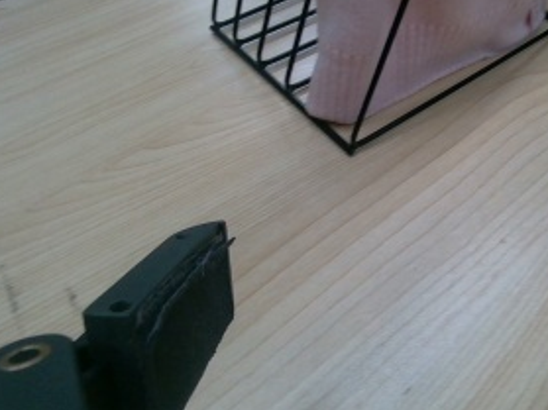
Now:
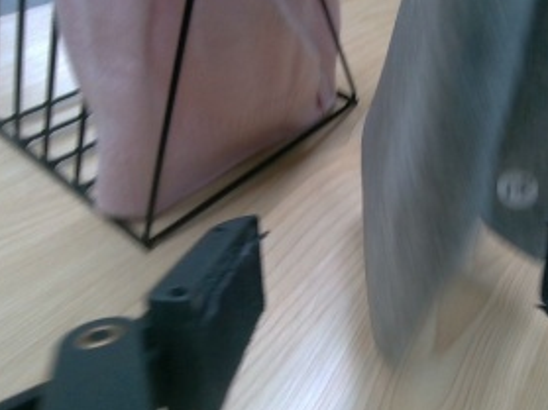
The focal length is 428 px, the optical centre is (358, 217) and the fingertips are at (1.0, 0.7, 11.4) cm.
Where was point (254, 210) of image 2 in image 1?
[456, 128]
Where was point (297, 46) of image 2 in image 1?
out of view
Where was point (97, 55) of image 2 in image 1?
out of view
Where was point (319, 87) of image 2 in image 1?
[533, 2]
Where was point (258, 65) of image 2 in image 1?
out of view
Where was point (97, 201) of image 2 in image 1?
[305, 102]
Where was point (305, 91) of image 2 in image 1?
[525, 2]
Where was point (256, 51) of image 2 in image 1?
out of view
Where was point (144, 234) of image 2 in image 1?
[351, 137]
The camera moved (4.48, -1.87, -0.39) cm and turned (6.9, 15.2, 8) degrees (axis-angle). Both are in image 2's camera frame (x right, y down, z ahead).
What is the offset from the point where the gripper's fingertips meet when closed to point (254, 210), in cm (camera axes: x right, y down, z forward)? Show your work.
In image 1: (456, 128)
Lens distortion: small
Corrected for the turn = (456, 128) rotated by (-6.9, -15.2, -8) degrees = (331, 178)
Disparity in x = 331 - 254 = 77 px
Pixels from centre = 331 - 358 = -27 px
Depth = (focal length × move right - pixels from centre × move ahead) / disparity = (428 × 4.48 - (-27) × (-0.39)) / 77 = (1917.44 - 10.53) / 77 = 1906.91 / 77 = 24.8 cm
Right of the camera = (x - centre x) × depth / focal length = (254 - 358) × 24.8 / 428 = -6.0 cm
Down from the camera = (y - centre y) × depth / focal length = (210 - 217) × 24.8 / 428 = -0.4 cm
Offset = (right, down, depth) - fingertips = (-6.0, -0.4, 24.8) - (1.0, 0.7, 11.4) = (-7.0, -1.1, 13.4) cm
Is that point where the fingertips would close? no
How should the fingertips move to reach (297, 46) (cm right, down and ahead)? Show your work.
In image 1: out of view, so can't triangulate
Depth ≈ 23.3 cm
Right of the camera = (x - centre x) × depth / focal length = (297 - 358) × 23.3 / 428 = -3.3 cm
Down from the camera = (y - centre y) × depth / focal length = (46 - 217) × 23.3 / 428 = -9.3 cm
Offset = (right, down, depth) - fingertips = (-3.3, -9.3, 23.3) - (1.0, 0.7, 11.4) = (-4.3, -10.0, 11.9) cm
Is that point where the fingertips would close? no
